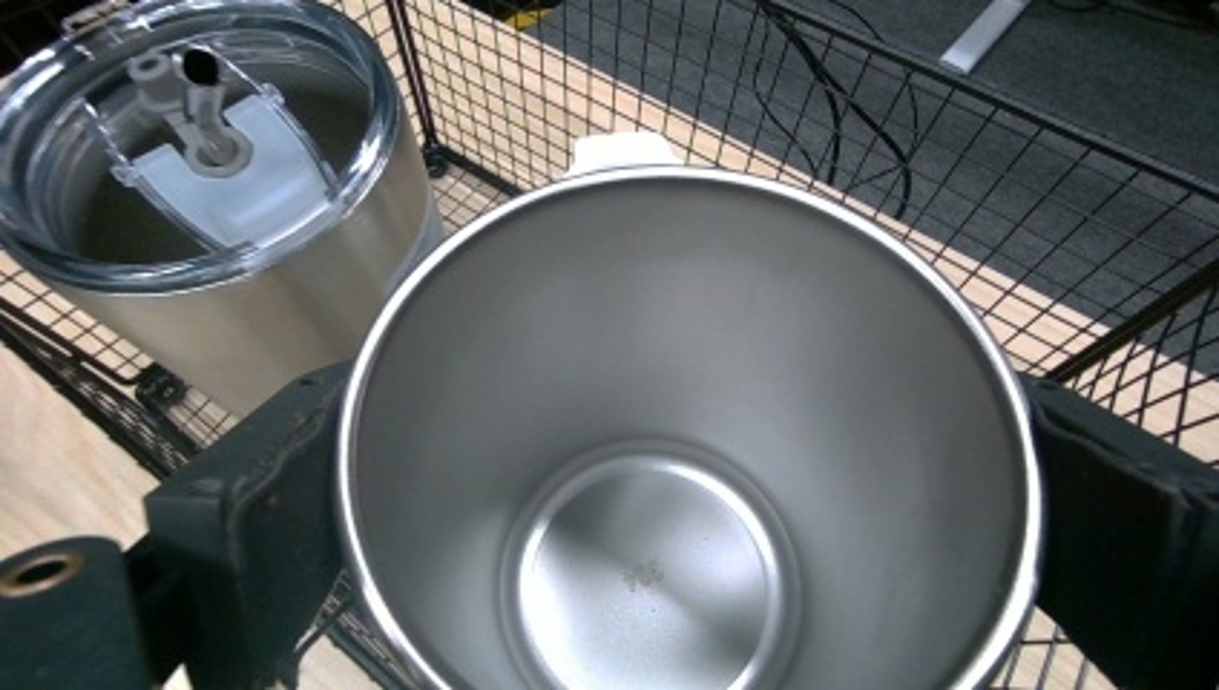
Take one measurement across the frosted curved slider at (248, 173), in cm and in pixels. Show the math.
True size ~ 2.8 cm
Edge pixels: (180, 212), (300, 144)
Size in pixels = sqrt((300 - 180)**2 + (212 - 144)**2) = 138 px
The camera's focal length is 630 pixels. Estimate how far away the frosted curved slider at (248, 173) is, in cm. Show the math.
Depth = focal length * true size / size in pixels = 630 * 2.8 / 138 = 12.8 cm
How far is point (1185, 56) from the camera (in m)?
1.497
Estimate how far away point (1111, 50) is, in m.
1.501
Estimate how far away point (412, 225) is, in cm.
15.2
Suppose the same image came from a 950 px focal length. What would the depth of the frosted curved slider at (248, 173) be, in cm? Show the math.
Depth = focal length * true size / size in pixels = 950 * 2.8 / 138 = 19.3 cm
